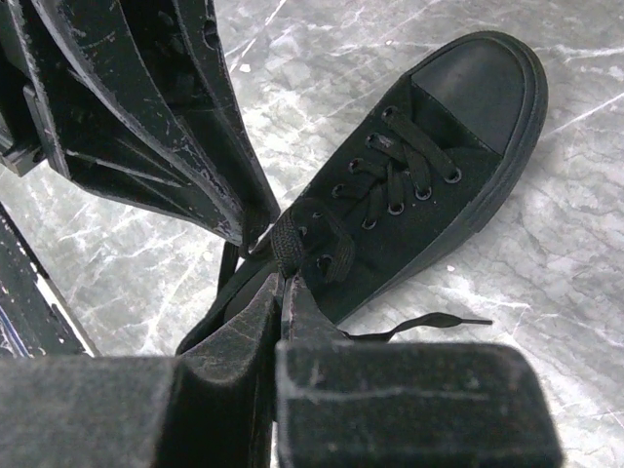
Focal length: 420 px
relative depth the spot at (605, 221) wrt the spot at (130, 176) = 2 inches
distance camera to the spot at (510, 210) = 10 inches
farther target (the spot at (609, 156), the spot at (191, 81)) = The spot at (609, 156)
